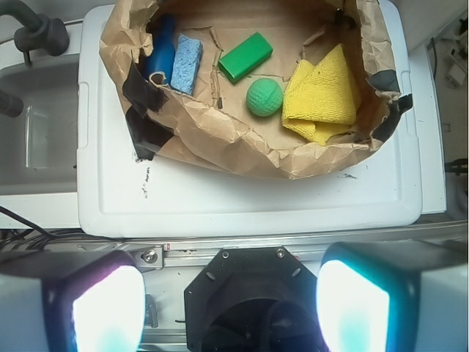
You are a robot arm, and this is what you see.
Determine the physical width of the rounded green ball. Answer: 0.040m
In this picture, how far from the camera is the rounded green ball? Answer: 0.261m
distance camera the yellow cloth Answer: 0.255m
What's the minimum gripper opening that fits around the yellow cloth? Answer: 0.085m
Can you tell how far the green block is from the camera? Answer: 0.278m
